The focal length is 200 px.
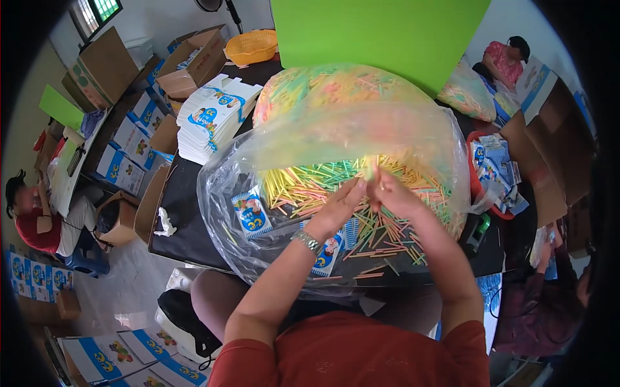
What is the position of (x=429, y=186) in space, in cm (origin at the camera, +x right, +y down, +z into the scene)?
(31.6, -3.3, 42.0)

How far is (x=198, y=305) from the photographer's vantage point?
324mm

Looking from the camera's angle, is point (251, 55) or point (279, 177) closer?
point (279, 177)

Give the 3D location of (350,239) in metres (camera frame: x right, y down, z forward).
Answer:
(0.105, 0.087, 0.421)

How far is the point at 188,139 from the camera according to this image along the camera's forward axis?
505 mm

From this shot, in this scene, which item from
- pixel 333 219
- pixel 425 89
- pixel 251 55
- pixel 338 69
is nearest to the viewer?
pixel 333 219

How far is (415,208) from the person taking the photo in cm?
29.6

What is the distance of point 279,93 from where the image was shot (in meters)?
0.43

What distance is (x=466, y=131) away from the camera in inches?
22.19

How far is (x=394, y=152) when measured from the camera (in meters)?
0.43

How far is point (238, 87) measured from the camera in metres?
0.56

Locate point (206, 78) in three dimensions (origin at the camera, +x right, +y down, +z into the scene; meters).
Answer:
(-0.513, -0.651, 0.825)

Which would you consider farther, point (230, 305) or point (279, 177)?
point (279, 177)

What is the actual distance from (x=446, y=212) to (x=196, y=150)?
27.75 inches

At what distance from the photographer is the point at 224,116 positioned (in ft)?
1.69

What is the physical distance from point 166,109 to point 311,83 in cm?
178.1

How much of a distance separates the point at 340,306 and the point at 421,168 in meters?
0.50

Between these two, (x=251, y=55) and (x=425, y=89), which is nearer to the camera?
(x=425, y=89)

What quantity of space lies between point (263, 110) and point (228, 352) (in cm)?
50.3

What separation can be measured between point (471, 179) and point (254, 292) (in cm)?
57.3

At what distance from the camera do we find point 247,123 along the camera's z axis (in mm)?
559

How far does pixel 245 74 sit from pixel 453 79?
3.202ft

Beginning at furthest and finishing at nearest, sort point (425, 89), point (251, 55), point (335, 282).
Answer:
1. point (251, 55)
2. point (425, 89)
3. point (335, 282)
